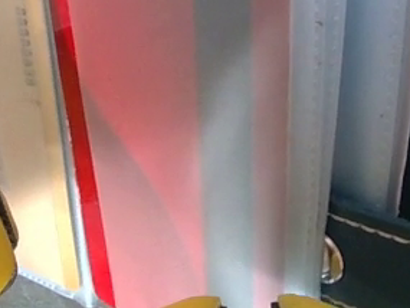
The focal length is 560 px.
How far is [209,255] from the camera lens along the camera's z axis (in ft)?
0.36

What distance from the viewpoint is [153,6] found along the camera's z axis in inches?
3.67

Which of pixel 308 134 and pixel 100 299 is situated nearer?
pixel 308 134

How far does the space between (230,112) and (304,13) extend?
22mm

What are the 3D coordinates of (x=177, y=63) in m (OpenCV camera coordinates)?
(-0.005, -0.015, 0.095)

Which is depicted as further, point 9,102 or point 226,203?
point 9,102

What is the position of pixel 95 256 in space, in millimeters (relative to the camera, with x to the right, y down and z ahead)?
(-25, 24, 136)

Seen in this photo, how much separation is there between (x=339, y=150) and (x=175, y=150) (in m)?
0.03

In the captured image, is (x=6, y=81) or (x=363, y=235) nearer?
(x=363, y=235)

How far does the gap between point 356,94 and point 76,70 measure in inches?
2.26

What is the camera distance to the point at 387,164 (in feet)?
0.27

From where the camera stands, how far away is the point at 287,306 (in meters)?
0.09

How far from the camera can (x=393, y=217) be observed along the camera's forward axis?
3.24 inches

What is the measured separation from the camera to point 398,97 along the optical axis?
78mm

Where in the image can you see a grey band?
(226, 98)

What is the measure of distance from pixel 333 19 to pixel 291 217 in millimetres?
34

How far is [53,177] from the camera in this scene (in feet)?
0.43

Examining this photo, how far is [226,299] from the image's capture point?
11.3 cm
